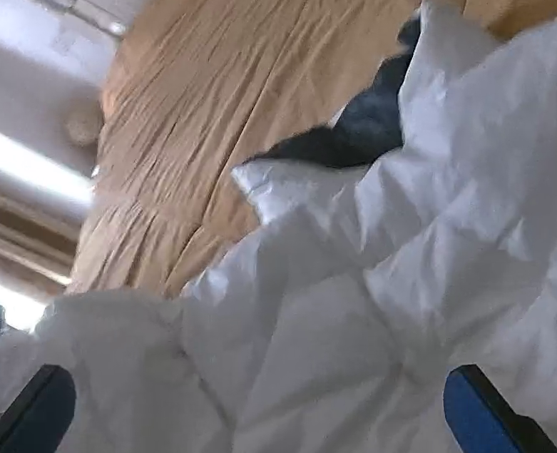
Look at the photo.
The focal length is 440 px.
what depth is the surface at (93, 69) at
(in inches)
About 67.6 inches.
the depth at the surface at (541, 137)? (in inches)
I'd estimate 6.3 inches.
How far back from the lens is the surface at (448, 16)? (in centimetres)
It's 22.7 centimetres away.
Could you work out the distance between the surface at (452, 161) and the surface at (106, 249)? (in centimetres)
It's about 63.3 centimetres.
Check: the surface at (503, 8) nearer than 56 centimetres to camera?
Yes.
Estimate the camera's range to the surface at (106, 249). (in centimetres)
70.2 centimetres or so.
